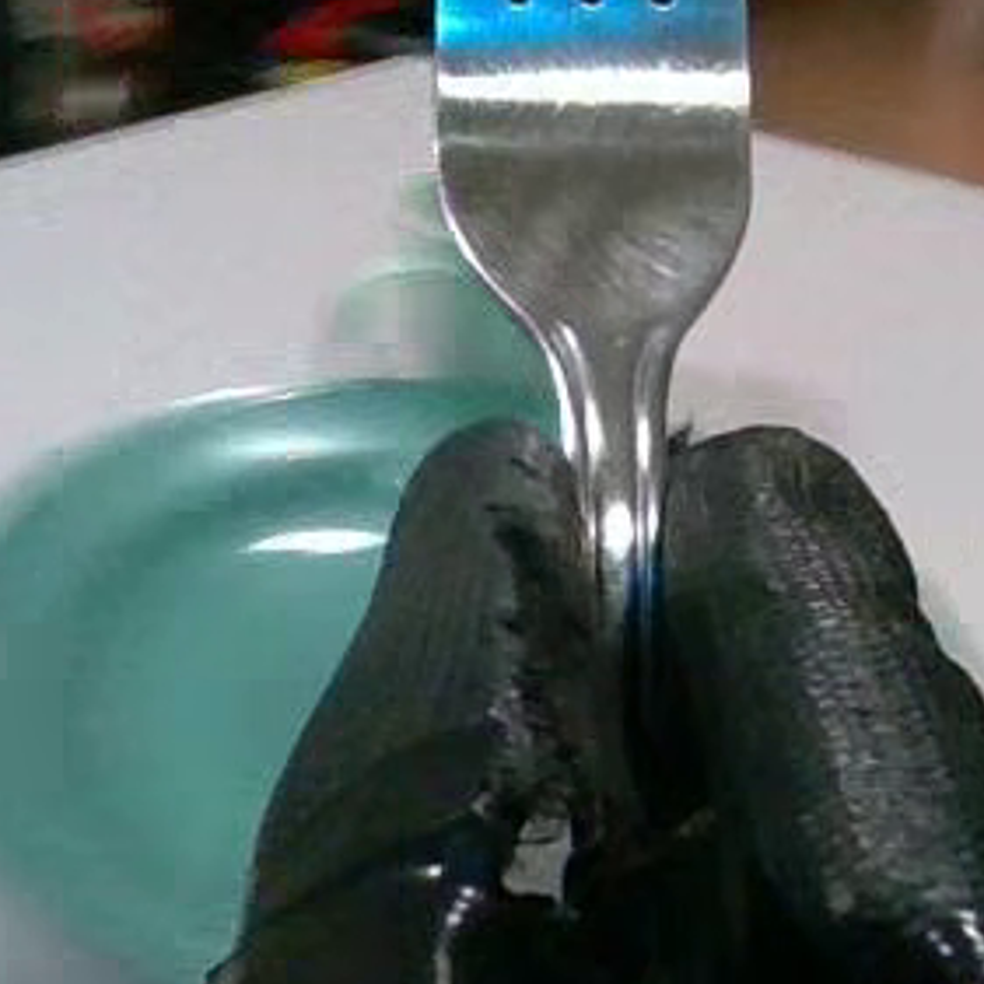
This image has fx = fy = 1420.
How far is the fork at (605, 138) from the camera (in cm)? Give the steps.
Physical size: about 2.5 cm
Opposite edges: (439, 138), (747, 138)
Size in the image = 747 - 439 = 308 px
Depth = focal length * physical size / size in the image = 1420 * 2.5 / 308 = 11.5 cm
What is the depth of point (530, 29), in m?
0.12
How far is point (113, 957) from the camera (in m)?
0.24
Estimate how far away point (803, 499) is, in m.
0.08
